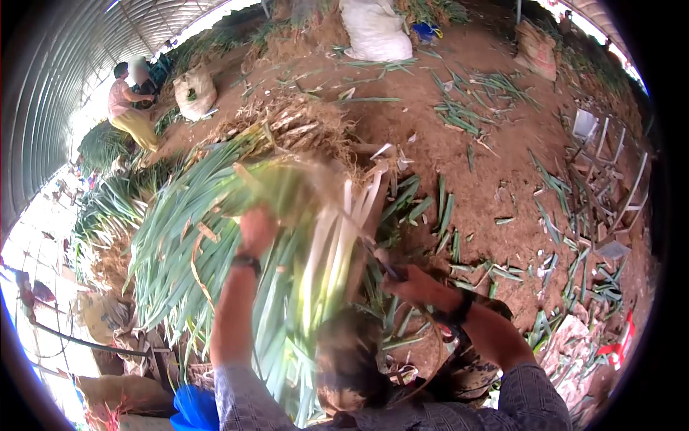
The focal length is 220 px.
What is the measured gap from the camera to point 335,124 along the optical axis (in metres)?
0.799

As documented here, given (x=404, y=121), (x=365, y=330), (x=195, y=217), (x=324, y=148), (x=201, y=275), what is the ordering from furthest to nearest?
(x=404, y=121)
(x=324, y=148)
(x=195, y=217)
(x=201, y=275)
(x=365, y=330)

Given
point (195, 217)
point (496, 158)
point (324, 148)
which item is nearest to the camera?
point (195, 217)

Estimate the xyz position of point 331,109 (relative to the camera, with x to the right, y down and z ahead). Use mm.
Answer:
(5, -408, 857)

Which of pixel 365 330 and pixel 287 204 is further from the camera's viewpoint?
pixel 287 204

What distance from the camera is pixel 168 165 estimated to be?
1736 mm

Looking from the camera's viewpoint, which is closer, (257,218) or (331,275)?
(257,218)

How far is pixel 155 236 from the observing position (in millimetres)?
494

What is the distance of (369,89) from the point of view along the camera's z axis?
1.385 meters

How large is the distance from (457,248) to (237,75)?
10.173 feet

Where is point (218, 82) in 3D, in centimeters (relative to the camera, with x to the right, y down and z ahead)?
(-156.3, -174.5, 242.7)

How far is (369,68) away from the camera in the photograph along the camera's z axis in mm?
1519

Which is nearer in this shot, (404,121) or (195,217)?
(195,217)

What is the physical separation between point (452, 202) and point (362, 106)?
2.676 ft

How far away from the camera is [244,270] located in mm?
387

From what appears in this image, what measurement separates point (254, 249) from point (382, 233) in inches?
25.22

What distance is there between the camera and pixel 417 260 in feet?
2.759

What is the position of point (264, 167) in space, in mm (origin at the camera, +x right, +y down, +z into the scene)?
(-196, -116, 626)

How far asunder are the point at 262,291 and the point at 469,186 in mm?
979

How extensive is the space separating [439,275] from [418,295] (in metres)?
0.518

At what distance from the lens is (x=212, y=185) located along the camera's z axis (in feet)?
1.928

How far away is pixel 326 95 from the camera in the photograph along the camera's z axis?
1.482 meters

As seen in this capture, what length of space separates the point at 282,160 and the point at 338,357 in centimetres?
54.5
